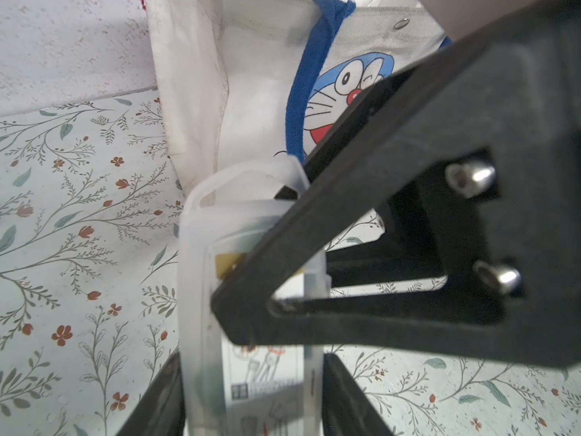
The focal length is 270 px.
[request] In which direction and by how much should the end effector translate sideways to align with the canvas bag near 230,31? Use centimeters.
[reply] Approximately 1.9cm left.
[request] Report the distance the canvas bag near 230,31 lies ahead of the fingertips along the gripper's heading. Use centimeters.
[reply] Approximately 13.6cm.
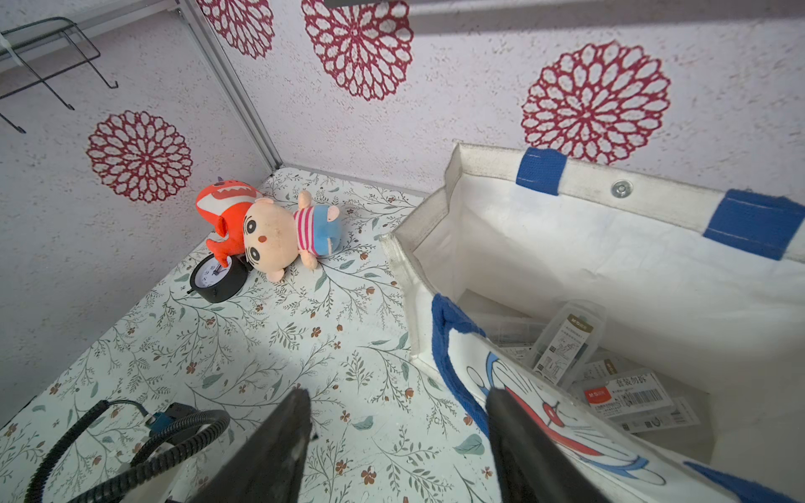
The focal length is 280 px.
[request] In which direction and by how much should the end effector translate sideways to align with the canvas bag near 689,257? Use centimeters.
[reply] Approximately 22.5cm right.
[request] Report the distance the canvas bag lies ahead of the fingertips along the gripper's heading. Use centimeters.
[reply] Approximately 13.2cm.
